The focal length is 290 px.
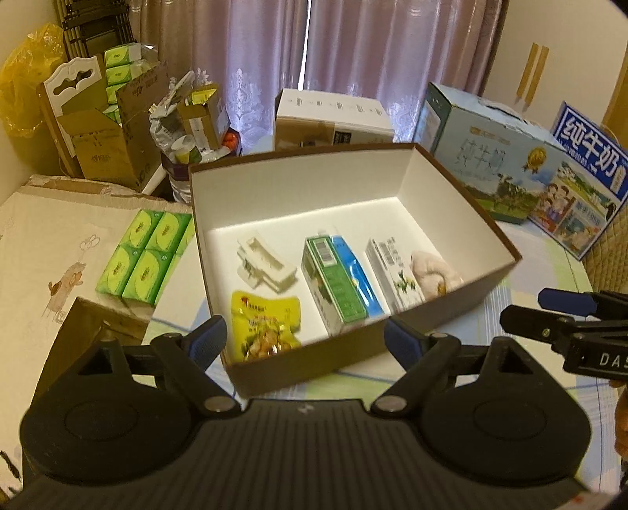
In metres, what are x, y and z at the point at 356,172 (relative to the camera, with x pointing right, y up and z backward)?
(0.073, 0.121, -0.431)

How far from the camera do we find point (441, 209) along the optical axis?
1.346ft

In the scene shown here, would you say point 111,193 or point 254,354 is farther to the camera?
point 111,193

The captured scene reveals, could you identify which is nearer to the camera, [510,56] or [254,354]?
[254,354]

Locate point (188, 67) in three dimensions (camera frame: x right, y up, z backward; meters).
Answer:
(-0.632, 0.976, -1.233)

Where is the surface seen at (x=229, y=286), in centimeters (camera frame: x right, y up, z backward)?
(-10.0, -4.3, -36.3)

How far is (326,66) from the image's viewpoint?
1169 mm

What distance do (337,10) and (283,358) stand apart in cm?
135.7

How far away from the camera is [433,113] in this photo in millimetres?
415

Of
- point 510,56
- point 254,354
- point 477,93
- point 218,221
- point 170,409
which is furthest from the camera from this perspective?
point 477,93

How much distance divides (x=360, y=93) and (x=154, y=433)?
4.821 feet

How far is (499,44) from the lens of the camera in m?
0.817

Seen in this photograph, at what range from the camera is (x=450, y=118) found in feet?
1.206

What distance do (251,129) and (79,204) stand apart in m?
0.951

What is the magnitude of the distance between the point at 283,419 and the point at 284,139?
418mm

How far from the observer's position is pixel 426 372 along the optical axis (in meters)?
0.073

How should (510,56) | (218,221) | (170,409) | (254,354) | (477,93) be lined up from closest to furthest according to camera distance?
(170,409)
(254,354)
(218,221)
(510,56)
(477,93)

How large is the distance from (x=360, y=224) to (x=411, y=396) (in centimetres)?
40.7

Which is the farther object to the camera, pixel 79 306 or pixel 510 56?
pixel 510 56

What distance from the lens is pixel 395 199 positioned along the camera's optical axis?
506mm

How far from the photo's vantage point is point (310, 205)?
0.451 m

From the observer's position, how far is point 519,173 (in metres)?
0.419

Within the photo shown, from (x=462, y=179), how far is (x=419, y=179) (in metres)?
0.089
